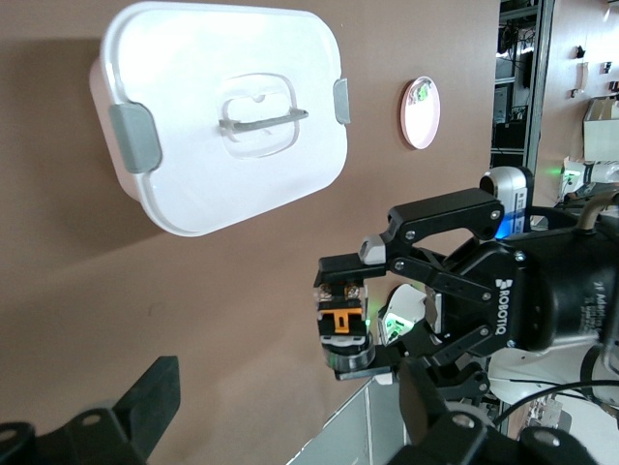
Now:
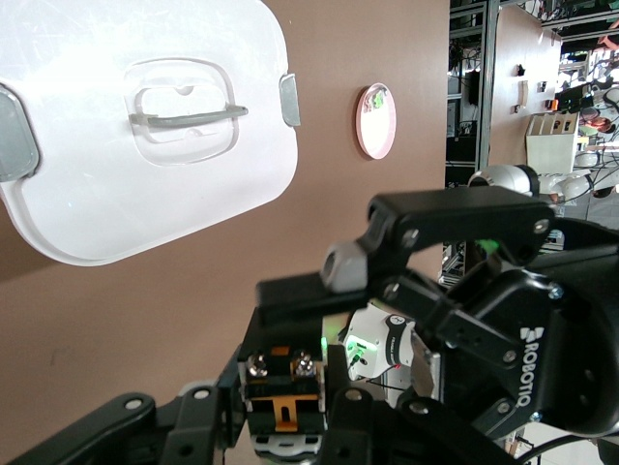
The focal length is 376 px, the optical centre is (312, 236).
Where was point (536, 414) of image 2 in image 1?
[511, 341]
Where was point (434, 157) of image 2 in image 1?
[478, 145]
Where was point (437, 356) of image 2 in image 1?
[439, 295]
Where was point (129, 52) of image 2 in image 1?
[220, 72]
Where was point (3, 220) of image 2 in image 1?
[119, 200]
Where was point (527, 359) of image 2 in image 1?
[502, 301]
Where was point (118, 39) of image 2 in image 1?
[213, 63]
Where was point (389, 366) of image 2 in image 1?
hidden
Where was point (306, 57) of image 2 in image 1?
[355, 56]
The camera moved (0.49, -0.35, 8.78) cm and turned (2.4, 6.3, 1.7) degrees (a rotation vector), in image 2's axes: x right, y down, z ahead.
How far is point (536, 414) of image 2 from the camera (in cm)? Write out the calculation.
Same point in image 1: (511, 341)
Lens distortion: small
Without the rotation = (511, 341) rotated by (-2.4, -6.3, -1.7) degrees = (466, 347)
Disparity in x = 466 - 536 = -70 px
Pixels from centre = 466 - 312 = 154 px
Depth = (focal length · move right - pixels from centre · move ahead) / disparity = (376 · 0.49 - 154 · 8.78) / (-70) = (184.24 - 1352.12) / (-70) = -1167.88 / (-70) = 16.7 cm
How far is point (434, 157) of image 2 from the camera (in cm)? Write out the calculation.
Same point in image 1: (478, 145)
Lens distortion: small
Without the rotation = (478, 145) rotated by (-2.4, -6.3, -1.7) degrees = (427, 161)
Disparity in x = 427 - 434 = -7 px, too small to triangulate
Depth by eye ≈ 132.3 cm
